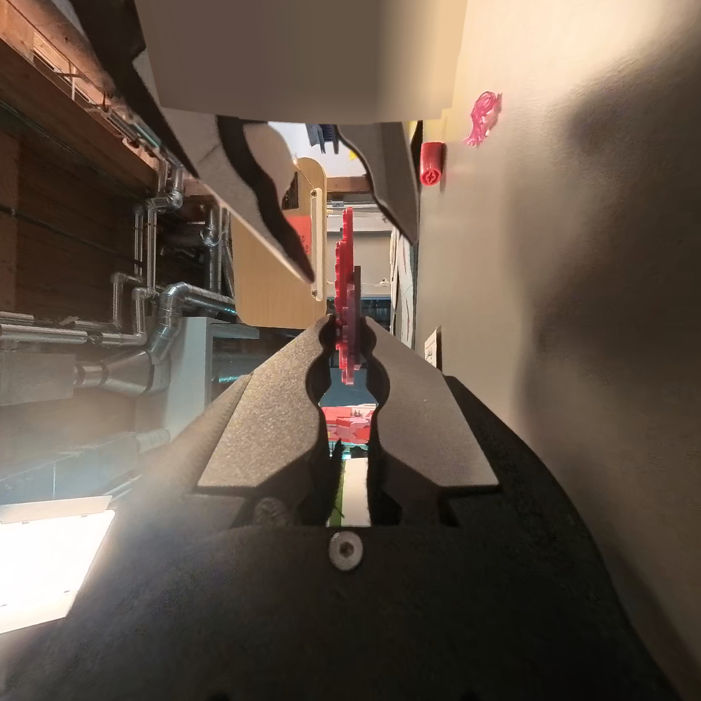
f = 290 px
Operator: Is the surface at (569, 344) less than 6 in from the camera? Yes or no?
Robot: Yes
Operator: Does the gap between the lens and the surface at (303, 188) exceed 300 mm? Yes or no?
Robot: Yes
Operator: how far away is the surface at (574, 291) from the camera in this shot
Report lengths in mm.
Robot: Roughly 75 mm
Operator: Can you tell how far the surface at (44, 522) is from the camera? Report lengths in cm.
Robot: Roughly 82.2 cm
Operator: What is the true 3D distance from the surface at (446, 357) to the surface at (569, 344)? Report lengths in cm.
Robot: Roughly 12.1 cm
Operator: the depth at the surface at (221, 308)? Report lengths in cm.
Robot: Roughly 350.3 cm
